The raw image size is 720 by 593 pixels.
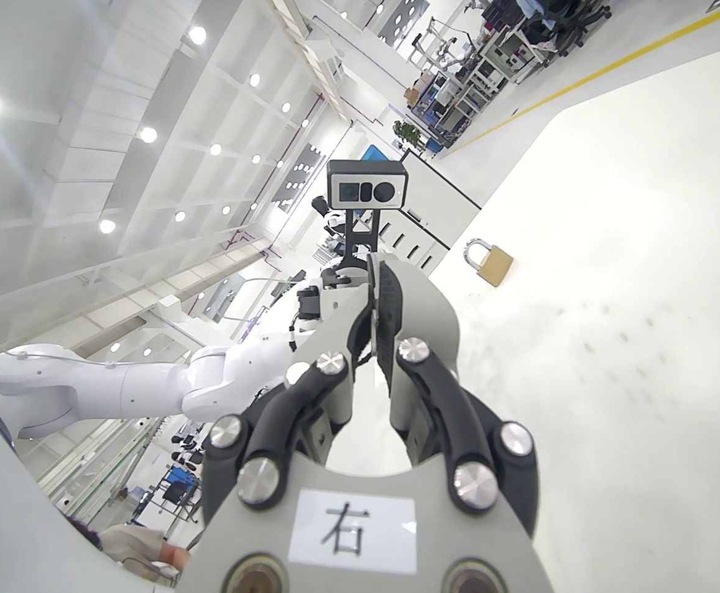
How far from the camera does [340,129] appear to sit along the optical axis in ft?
21.374

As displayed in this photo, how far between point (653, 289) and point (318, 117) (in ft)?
25.183

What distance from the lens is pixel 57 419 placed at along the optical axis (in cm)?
40.5

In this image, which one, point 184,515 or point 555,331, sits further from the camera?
point 184,515

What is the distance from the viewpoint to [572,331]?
24.4cm

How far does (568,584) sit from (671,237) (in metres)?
0.245

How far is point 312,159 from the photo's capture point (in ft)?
21.458

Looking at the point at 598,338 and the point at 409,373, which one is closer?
the point at 409,373

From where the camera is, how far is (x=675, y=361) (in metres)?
0.169

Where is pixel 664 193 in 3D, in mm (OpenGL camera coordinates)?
(266, 89, -240)

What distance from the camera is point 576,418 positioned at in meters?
0.201

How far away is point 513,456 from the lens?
69 millimetres

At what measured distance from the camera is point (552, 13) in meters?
3.280

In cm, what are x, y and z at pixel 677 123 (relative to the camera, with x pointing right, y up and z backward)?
(32.9, 17.8, -27.4)

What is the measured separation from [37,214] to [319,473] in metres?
4.978

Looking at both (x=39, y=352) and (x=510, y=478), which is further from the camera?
(x=39, y=352)

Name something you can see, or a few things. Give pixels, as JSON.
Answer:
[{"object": "thin silver strip", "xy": [375, 334]}, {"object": "lock", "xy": [489, 261]}]

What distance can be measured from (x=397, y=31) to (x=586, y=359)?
25.099 ft
